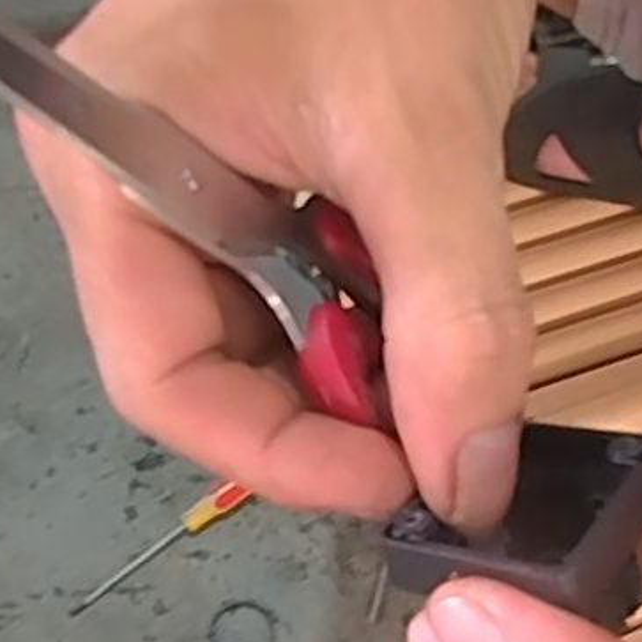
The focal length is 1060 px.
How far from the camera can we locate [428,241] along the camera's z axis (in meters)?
0.154

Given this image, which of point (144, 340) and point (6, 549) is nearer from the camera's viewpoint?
point (144, 340)

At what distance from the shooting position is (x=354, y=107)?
6.20 inches

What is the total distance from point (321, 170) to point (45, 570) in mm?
439

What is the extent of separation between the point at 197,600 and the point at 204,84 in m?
0.427

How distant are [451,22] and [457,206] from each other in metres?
0.028

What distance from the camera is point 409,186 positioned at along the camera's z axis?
0.155m

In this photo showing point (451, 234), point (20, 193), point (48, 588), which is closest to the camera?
point (451, 234)

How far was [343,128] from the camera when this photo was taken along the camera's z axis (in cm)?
15.9

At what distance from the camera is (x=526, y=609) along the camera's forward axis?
13.7 centimetres

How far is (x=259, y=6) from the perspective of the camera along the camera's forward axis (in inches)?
6.16

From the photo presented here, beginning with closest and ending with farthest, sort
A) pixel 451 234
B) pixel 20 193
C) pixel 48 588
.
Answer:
pixel 451 234
pixel 48 588
pixel 20 193

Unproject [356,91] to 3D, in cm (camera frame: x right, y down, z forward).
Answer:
(0.5, -3.4, 15.7)

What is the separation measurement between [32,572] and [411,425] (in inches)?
17.22

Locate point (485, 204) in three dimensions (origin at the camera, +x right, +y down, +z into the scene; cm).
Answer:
(2.4, -1.7, 15.5)

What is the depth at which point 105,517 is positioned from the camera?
0.564 m

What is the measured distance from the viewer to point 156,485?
0.573 meters

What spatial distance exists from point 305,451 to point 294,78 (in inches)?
2.22

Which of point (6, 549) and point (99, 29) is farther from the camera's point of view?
point (6, 549)

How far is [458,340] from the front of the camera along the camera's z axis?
0.152 metres

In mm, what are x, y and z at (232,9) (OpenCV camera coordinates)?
(-13, -45, 156)

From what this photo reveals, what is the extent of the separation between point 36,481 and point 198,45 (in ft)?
1.496
